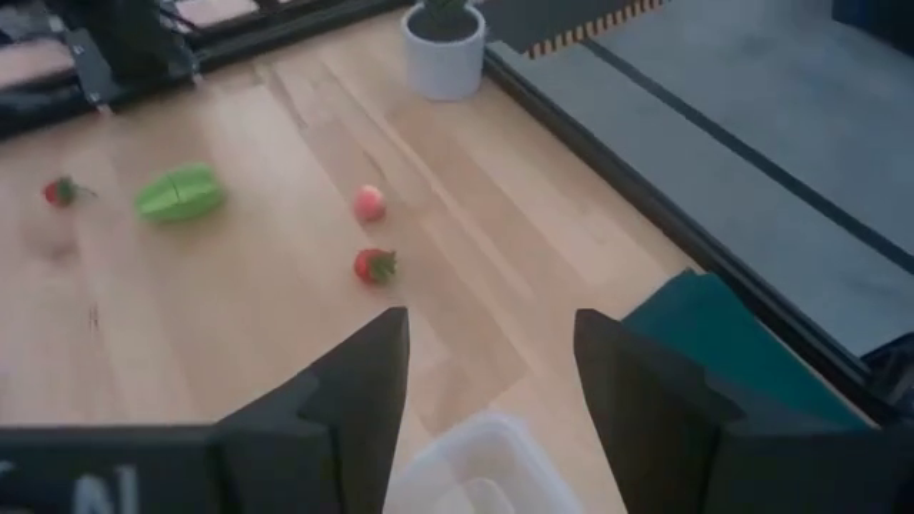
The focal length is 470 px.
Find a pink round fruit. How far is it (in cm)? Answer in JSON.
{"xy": [369, 197], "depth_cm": 44.9}
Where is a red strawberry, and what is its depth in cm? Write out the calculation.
Location: (376, 261)
Edges: (354, 266), (394, 266)
Size in the image = 394 − 354 = 40 px
Real size ≈ 3.5 cm
Depth = focal length × real size ÷ size in the image = 470 × 3.5 ÷ 40 = 41.1 cm
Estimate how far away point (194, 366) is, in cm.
37.5
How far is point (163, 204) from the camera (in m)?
0.433
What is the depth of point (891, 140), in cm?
180.3
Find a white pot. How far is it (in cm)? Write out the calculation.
Location: (443, 63)
Edges: (406, 50), (483, 54)
Size in the image = √((483 − 406)² + (54 − 50)²) = 77 px
Real size ≈ 8.8 cm
Depth = focal length × real size ÷ size in the image = 470 × 8.8 ÷ 77 = 53.7 cm
